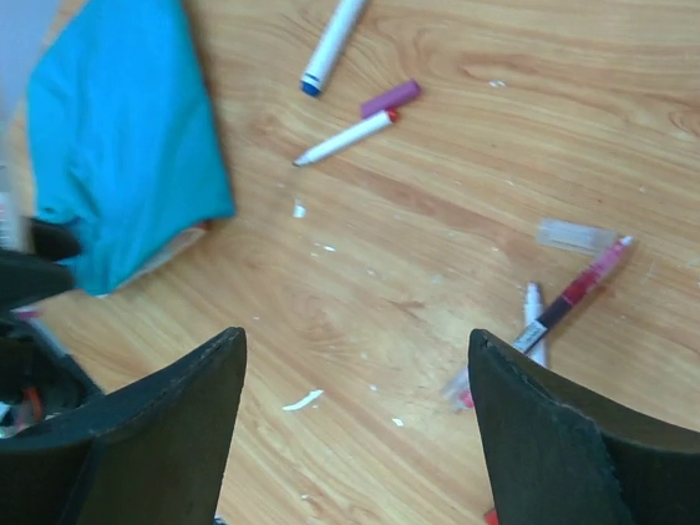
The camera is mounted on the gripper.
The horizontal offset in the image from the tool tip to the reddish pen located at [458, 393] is 6 centimeters to the right.
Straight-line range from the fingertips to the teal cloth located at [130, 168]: 36 centimeters.
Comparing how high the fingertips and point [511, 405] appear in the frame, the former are higher.
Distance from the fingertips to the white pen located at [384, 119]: 22 centimeters.
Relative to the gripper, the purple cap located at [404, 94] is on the right.
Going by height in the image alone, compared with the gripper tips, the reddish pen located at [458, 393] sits lower.
